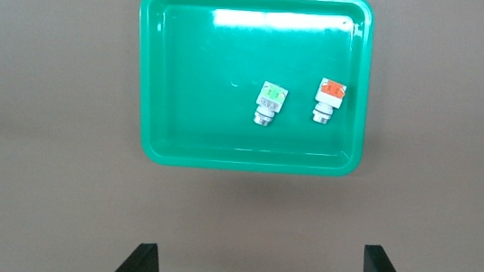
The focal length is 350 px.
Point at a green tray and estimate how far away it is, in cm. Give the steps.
Location: (160, 81)
Opposite edges: (140, 73), (368, 86)
Span in pixels = √((368 - 140)² + (86 - 73)²) = 228 px
Actual span ≈ 33.0 cm
Distance from the camera = focal length · actual span / span in pixels = 350 · 33.0 / 228 = 50.7 cm
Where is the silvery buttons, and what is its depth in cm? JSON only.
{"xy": [271, 103], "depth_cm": 50.8}
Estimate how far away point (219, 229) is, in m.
0.575
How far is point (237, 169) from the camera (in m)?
0.527
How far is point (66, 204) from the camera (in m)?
0.576
